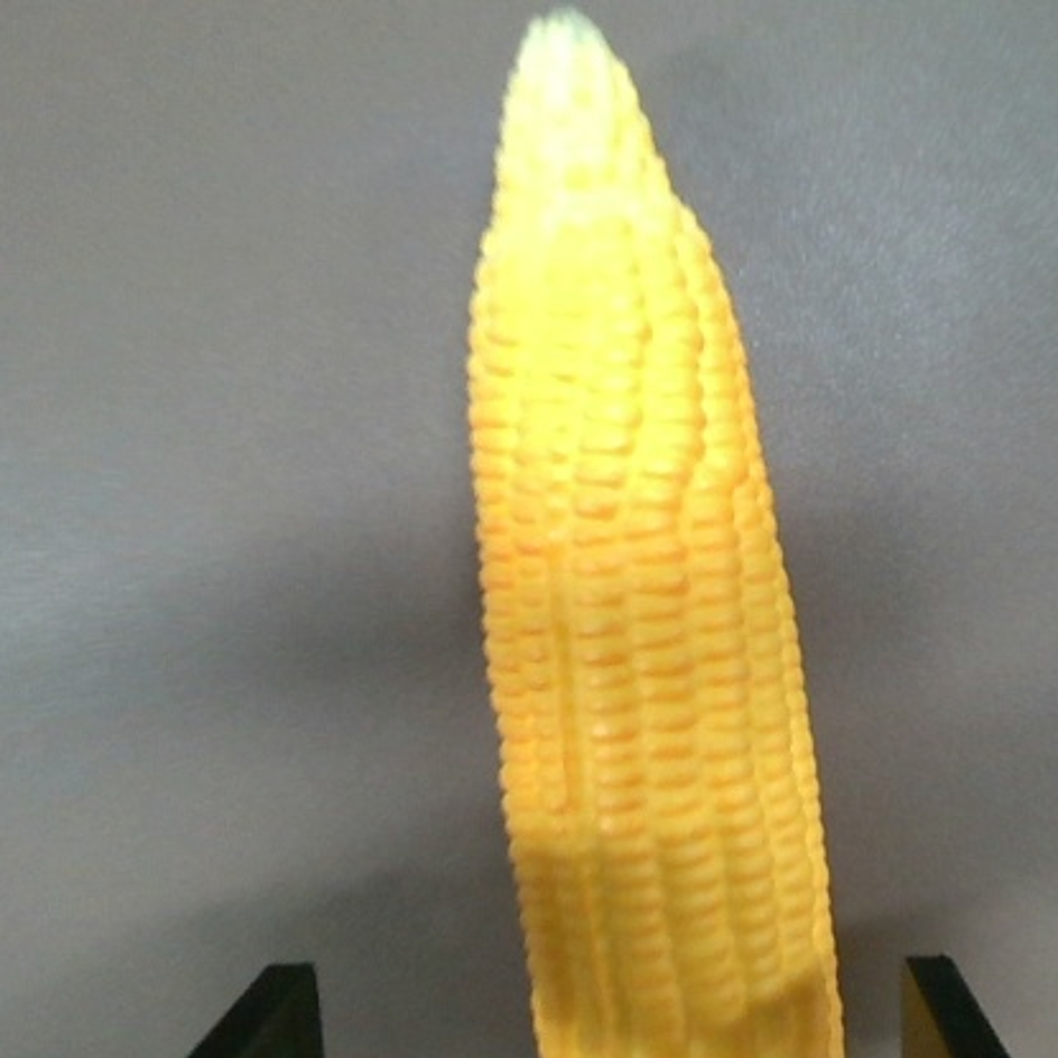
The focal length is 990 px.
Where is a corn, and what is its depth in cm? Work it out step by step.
Pixel: (648, 692)
Edge pixels: (485, 640), (791, 600)
Size in the image = √((791 − 485)² + (640 − 600)²) = 309 px
Physical size ≈ 4.7 cm
Depth = focal length × physical size ÷ size in the image = 990 × 4.7 ÷ 309 = 15.1 cm
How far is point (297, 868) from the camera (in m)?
0.19
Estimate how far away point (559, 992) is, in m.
0.15
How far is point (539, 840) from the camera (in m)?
0.15
